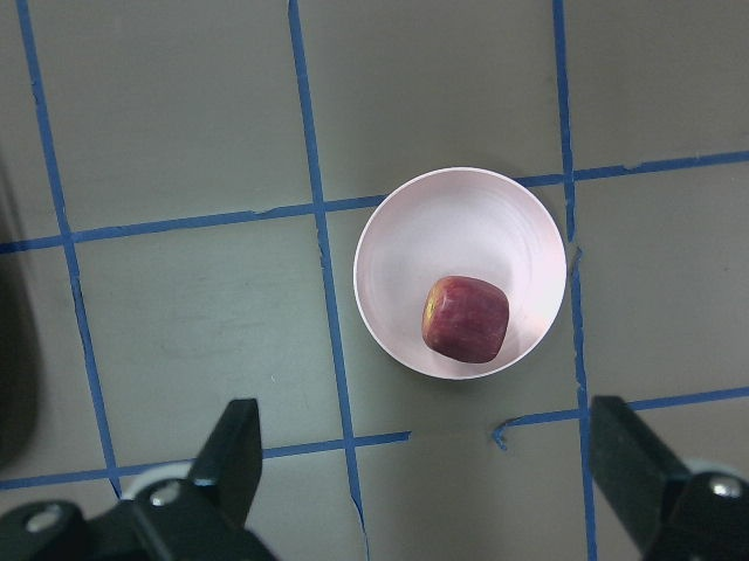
How far is the apple from the fingertips along the camera's axes (x right, y up, z backward)? Express x, y, z in inches as the signed offset from the fingertips to it.
(2.3, 0.2, -11.6)
